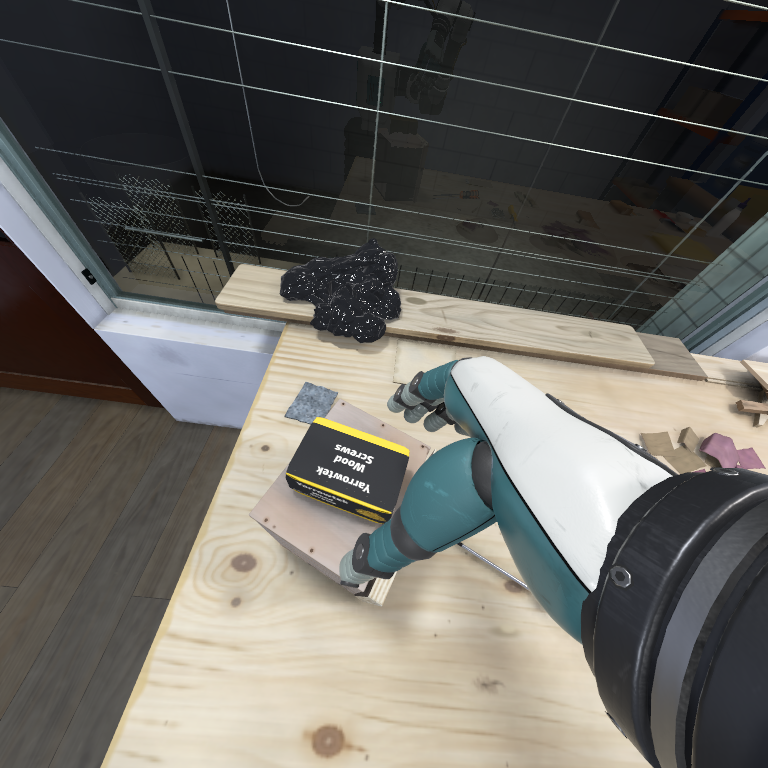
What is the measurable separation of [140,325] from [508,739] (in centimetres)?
139.0

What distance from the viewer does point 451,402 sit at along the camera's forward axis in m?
0.124

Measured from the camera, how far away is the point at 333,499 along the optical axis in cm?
28.4

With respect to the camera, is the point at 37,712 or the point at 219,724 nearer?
the point at 219,724

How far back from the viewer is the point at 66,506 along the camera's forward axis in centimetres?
123.4

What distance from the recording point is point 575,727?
0.383 metres

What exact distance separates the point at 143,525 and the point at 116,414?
63.2cm

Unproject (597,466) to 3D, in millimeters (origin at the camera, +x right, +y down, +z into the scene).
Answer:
(49, 19, 66)

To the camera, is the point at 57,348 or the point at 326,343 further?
the point at 57,348

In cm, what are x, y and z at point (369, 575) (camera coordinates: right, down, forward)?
(-0.7, 9.0, 13.6)

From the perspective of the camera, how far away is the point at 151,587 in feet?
3.653

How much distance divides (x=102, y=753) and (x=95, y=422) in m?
1.246

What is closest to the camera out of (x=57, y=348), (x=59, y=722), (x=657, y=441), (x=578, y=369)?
(x=657, y=441)

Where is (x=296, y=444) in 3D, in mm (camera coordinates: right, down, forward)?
(-170, 118, 564)

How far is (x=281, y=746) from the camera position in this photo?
343 mm

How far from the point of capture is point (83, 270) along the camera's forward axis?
0.930 m

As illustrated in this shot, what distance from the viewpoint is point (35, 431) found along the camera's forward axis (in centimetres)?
139.8

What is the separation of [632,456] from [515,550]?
3.7cm

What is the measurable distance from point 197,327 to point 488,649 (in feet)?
3.960

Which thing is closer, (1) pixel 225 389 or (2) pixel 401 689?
(2) pixel 401 689

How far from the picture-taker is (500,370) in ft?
0.391

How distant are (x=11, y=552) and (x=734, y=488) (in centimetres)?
195.1

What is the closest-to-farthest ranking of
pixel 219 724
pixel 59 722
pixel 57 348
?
pixel 219 724 → pixel 59 722 → pixel 57 348
